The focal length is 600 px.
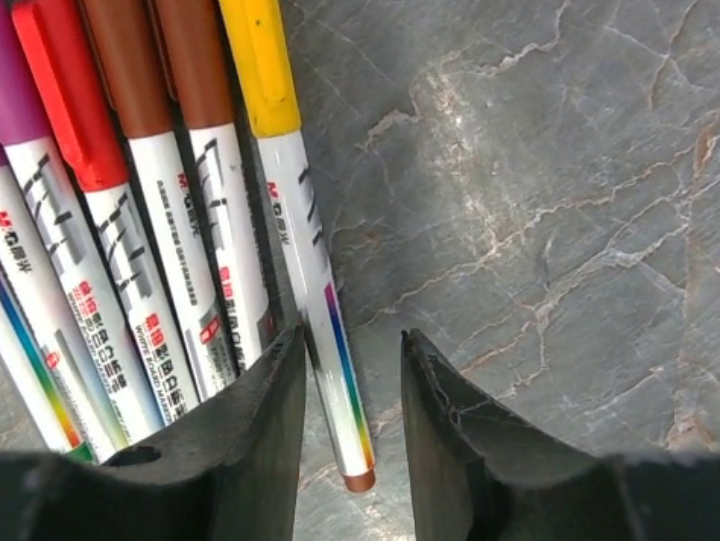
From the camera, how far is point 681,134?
0.457 ft

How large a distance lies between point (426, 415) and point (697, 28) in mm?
107

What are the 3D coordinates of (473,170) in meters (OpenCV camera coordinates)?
(0.027, -0.024, 0.142)

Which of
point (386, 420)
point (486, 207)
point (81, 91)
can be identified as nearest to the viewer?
point (81, 91)

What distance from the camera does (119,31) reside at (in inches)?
4.70

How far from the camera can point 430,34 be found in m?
0.13

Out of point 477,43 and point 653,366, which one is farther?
point 653,366

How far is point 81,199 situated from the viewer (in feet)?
0.46

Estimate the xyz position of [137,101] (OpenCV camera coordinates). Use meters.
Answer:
(-0.047, -0.036, 0.125)

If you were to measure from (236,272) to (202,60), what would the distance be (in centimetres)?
4.7

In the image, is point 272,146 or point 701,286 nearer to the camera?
point 272,146

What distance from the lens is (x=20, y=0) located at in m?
0.12

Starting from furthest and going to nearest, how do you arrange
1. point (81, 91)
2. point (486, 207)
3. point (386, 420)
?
point (386, 420)
point (486, 207)
point (81, 91)

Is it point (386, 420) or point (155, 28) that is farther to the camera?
point (386, 420)

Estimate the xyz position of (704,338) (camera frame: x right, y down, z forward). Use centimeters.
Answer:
(9.3, 1.8, 15.9)

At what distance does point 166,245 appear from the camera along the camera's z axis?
5.36 inches

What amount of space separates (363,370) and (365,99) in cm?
7.0

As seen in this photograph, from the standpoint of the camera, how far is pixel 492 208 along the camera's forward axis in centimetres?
14.5

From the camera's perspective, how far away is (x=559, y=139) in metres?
0.14

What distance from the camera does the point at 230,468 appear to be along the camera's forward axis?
0.220 feet

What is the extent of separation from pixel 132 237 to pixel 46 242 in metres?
0.02

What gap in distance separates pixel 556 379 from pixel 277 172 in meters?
0.09
